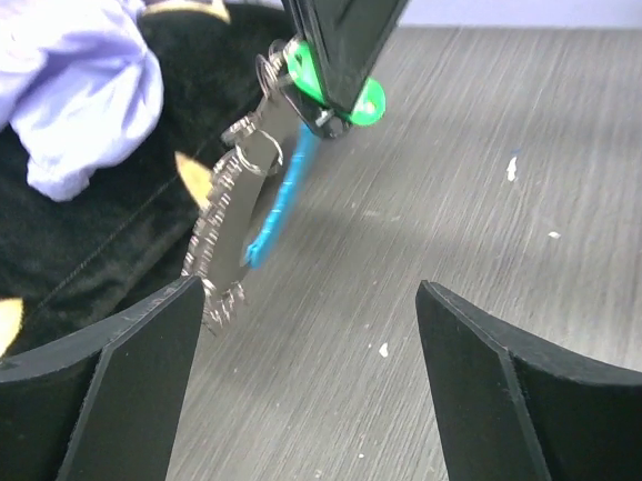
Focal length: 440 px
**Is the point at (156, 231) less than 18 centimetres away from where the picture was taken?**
no

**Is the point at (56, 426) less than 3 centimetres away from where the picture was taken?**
no

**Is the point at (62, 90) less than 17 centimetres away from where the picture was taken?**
no

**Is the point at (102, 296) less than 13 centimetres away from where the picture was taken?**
no

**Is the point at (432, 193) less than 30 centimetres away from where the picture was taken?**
no

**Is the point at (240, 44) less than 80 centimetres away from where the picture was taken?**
yes

